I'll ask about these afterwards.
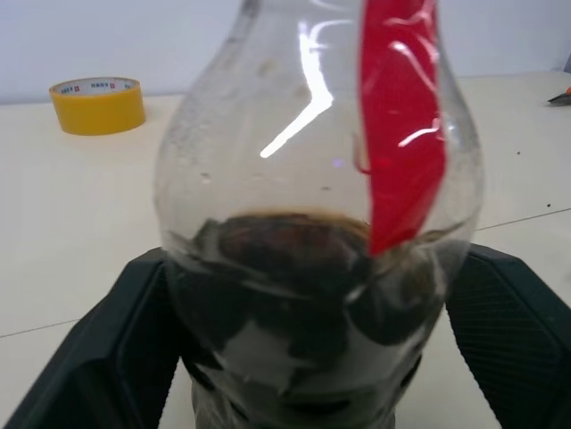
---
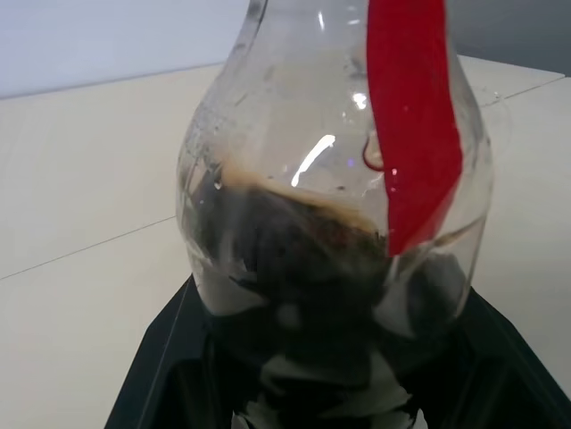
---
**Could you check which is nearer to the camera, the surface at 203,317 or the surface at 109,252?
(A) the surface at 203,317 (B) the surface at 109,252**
(A) the surface at 203,317

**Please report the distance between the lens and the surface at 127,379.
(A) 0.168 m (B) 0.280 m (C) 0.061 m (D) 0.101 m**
(C) 0.061 m

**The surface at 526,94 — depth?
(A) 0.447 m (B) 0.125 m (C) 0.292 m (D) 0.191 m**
(A) 0.447 m

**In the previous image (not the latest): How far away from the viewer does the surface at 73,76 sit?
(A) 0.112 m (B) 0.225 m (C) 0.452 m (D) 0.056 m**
(C) 0.452 m

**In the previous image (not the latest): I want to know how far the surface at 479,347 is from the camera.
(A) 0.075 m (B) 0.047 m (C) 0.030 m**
(A) 0.075 m

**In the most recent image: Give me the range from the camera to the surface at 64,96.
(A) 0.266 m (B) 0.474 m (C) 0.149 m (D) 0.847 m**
(B) 0.474 m

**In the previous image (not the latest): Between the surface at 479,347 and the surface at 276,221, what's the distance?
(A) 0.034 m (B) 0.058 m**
(B) 0.058 m

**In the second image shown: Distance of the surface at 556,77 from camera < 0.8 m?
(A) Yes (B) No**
(A) Yes

